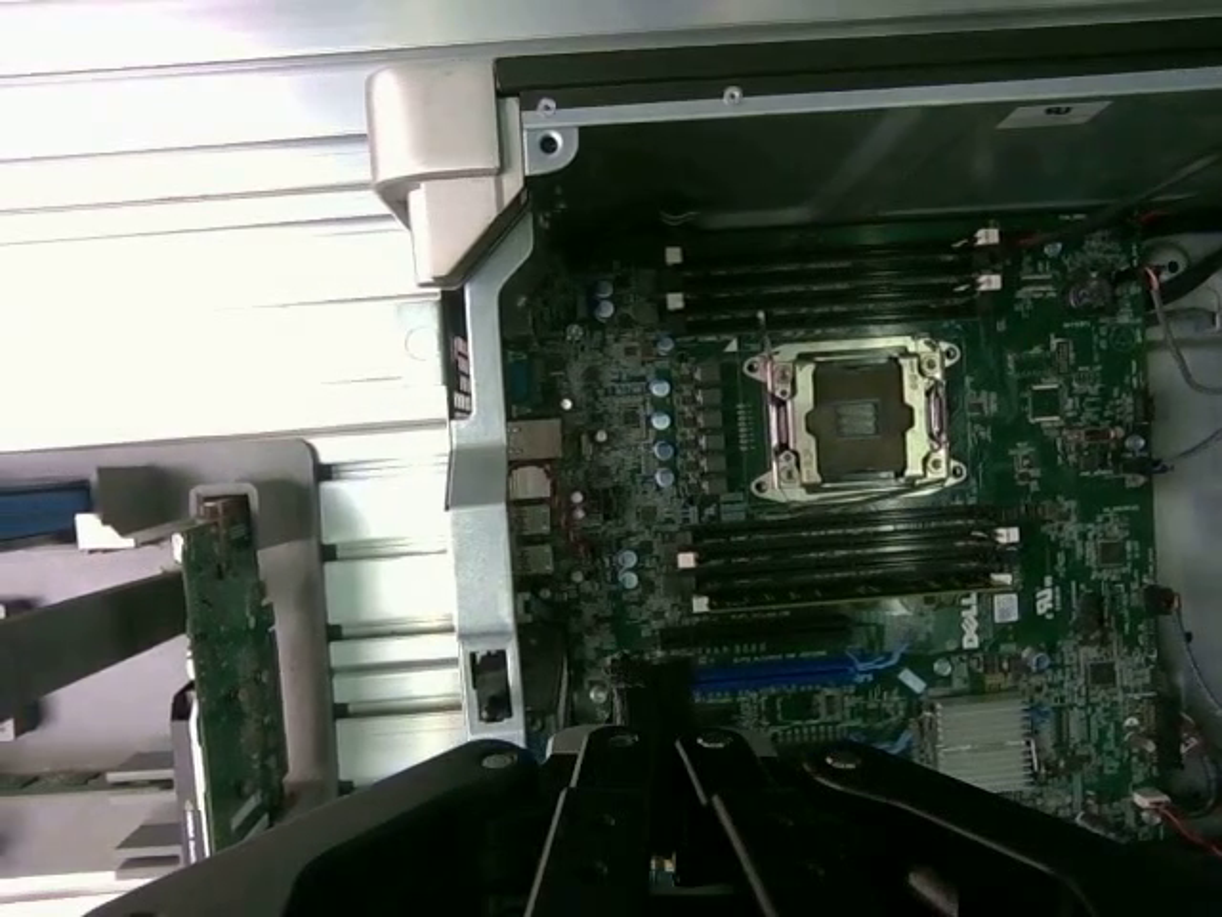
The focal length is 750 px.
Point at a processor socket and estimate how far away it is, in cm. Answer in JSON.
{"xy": [854, 405], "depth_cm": 35.1}
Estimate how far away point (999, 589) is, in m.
0.357
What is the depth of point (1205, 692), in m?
0.364
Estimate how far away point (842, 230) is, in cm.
34.8
